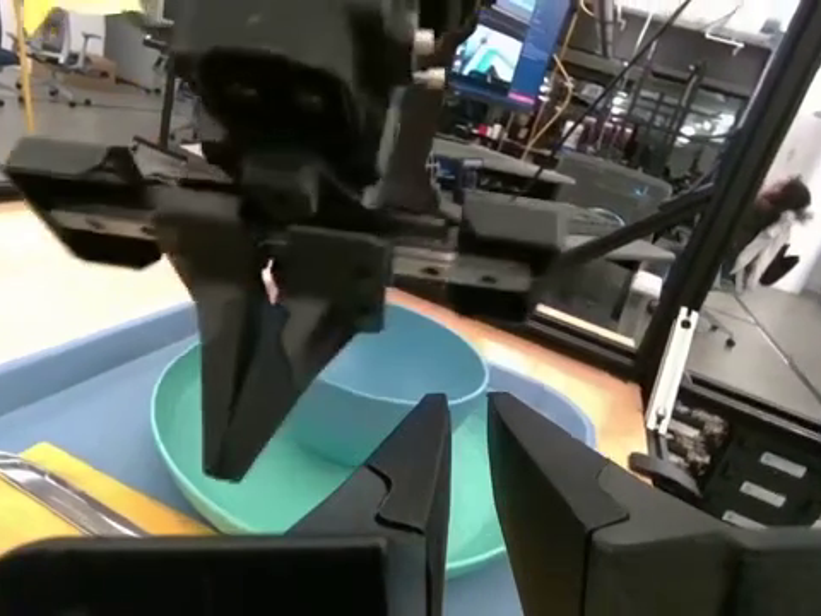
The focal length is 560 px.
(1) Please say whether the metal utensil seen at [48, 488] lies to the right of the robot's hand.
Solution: no
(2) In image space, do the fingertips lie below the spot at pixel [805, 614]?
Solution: No.
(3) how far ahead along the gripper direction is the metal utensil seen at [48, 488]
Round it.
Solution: The along-axis distance from the fingertips to the metal utensil seen at [48, 488] works out to 13 cm.
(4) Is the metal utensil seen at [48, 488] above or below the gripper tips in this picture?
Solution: The metal utensil seen at [48, 488] appears below the gripper tips in the picture.
